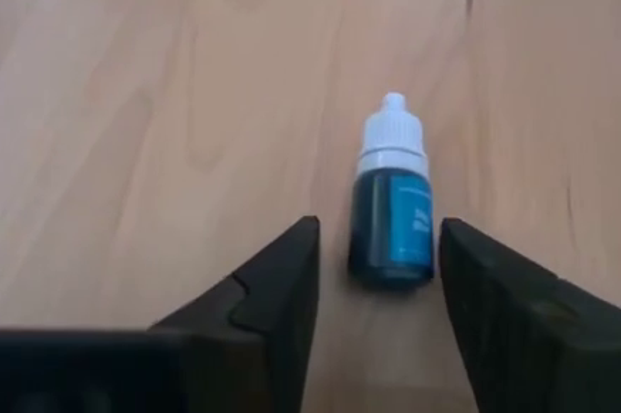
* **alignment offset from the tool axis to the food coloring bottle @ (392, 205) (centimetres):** right by 0.1 and up by 1.5
